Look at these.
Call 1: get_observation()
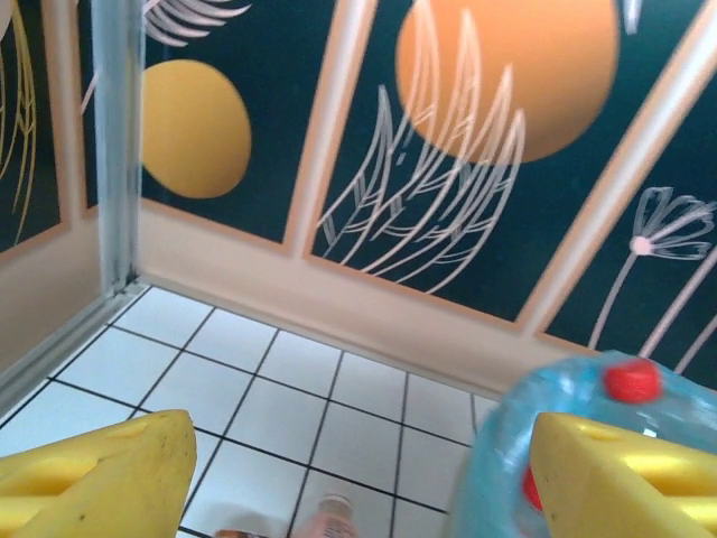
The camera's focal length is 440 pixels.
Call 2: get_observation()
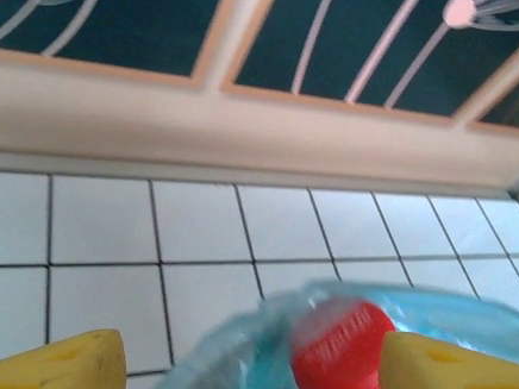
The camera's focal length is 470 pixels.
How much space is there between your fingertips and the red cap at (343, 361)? About 0.037 metres
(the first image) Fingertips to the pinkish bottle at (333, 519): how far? About 0.340 metres
